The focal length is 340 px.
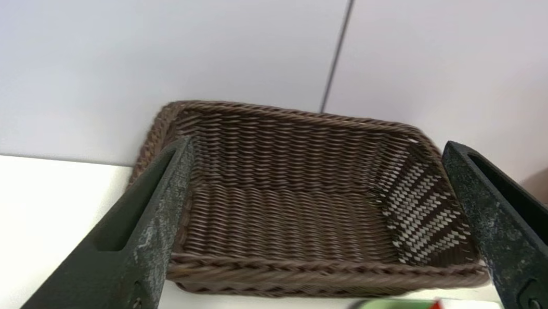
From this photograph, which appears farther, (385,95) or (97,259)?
(385,95)

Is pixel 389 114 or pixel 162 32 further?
pixel 389 114

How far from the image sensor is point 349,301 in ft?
1.05

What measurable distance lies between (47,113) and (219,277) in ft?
0.95

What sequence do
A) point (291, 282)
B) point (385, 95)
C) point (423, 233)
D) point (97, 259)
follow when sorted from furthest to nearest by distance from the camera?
point (385, 95)
point (423, 233)
point (291, 282)
point (97, 259)

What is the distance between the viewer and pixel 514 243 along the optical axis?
7.8 cm

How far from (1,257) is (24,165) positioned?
0.13 metres

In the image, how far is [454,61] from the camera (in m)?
0.34

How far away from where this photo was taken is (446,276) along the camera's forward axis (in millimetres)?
243

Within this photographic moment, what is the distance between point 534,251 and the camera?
0.234 feet

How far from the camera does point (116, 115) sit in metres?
0.38

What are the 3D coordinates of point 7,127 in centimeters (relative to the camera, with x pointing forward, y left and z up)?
(38.8, 29.7, 3.0)

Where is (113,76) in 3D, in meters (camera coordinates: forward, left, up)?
(0.350, 0.163, 0.079)

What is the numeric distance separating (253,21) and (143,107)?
153 millimetres

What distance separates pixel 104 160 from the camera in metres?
0.42

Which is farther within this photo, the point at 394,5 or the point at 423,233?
the point at 423,233

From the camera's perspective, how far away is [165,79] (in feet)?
1.16

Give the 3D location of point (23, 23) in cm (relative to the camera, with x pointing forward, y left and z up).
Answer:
(31.9, 23.0, 12.0)

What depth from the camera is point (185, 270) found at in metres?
0.22

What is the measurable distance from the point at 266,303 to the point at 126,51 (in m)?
0.28

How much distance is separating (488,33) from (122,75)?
0.37 m

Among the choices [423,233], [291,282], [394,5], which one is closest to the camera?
[291,282]

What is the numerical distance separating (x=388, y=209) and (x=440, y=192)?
0.08m
